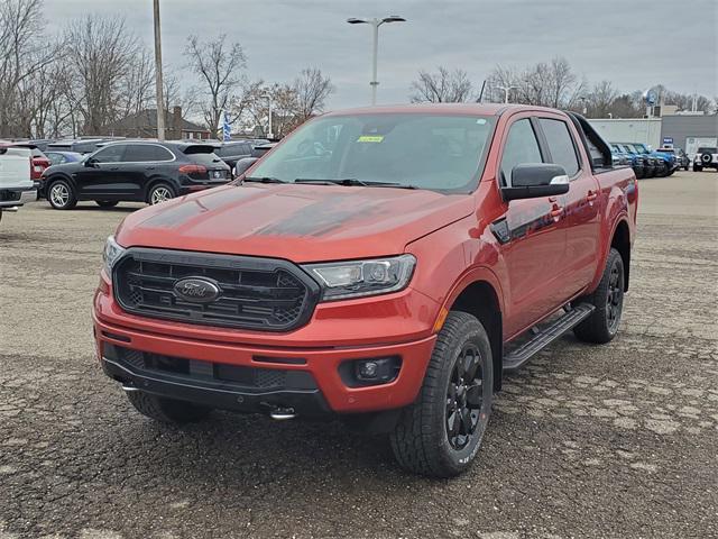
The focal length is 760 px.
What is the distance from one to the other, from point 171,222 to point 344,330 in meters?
1.05

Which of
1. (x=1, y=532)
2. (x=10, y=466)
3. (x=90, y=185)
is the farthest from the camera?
(x=90, y=185)

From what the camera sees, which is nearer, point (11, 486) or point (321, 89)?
point (11, 486)

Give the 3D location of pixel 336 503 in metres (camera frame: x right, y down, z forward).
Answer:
(-0.10, 1.04, 3.40)

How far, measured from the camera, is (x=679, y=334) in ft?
21.3

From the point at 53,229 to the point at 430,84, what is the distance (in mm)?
51772

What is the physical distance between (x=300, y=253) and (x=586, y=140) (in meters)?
3.74

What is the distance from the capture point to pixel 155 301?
339cm

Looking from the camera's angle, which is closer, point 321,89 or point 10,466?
point 10,466

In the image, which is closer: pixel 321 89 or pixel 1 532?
pixel 1 532

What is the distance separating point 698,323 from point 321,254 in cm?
495

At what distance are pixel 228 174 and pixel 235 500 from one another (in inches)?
536

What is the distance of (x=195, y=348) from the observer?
3.19m

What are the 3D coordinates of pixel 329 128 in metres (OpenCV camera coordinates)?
(-0.19, -0.92, 4.96)

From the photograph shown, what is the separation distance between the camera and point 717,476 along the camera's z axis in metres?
3.74

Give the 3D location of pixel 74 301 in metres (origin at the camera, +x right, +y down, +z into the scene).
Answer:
(-2.76, 0.31, 7.42)

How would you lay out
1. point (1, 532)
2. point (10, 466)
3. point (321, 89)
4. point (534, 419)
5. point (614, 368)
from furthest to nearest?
point (321, 89) > point (614, 368) > point (534, 419) > point (10, 466) > point (1, 532)

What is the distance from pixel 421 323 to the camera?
3.20 meters

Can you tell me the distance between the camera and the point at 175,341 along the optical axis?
3240 millimetres

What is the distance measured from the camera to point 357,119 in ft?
16.0

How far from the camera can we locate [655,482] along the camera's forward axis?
12.0ft

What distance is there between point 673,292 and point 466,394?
5.53 meters

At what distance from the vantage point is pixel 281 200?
3.87 metres
